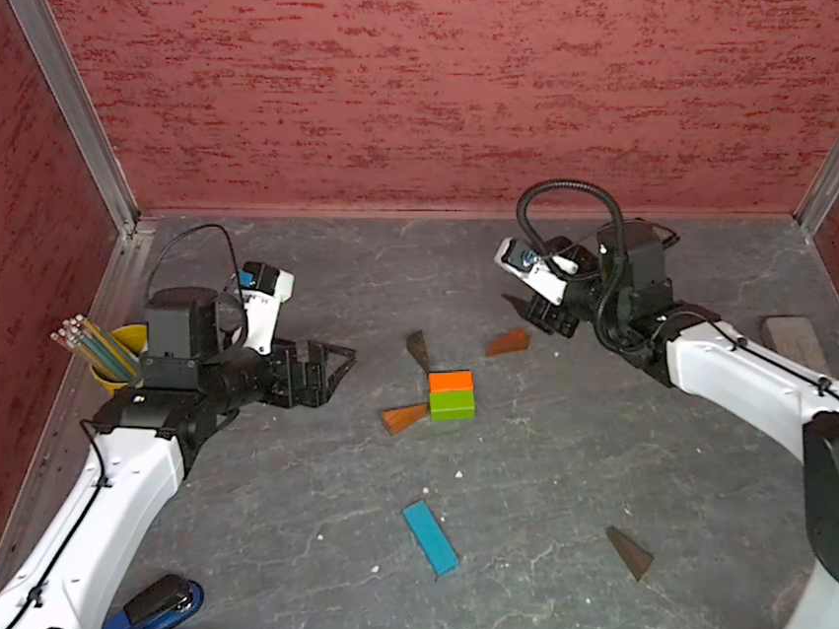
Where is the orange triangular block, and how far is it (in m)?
(396, 420), 0.960 m
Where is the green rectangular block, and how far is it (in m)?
(443, 405), 0.968 m
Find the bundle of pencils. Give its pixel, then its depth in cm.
(104, 349), 89.2 cm
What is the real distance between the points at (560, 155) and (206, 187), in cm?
60.3
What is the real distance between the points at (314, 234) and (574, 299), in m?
0.54
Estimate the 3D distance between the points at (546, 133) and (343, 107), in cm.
31.8
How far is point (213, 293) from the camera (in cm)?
66.9
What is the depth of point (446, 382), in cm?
99.4
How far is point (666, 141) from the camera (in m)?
1.14
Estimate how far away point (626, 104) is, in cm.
107.7
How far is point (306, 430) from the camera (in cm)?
97.9
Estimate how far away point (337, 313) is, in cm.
110.5
